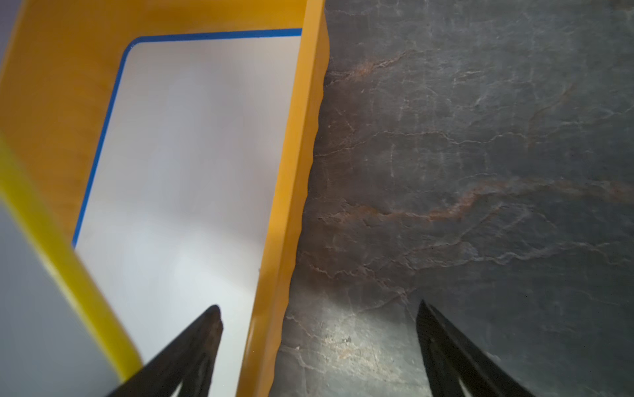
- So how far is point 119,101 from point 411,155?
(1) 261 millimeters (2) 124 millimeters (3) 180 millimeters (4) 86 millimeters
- (1) 261 millimeters
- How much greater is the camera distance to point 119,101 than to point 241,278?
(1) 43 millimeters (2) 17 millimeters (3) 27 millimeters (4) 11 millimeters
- (1) 43 millimeters
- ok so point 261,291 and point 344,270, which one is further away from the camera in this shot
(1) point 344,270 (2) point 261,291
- (1) point 344,270
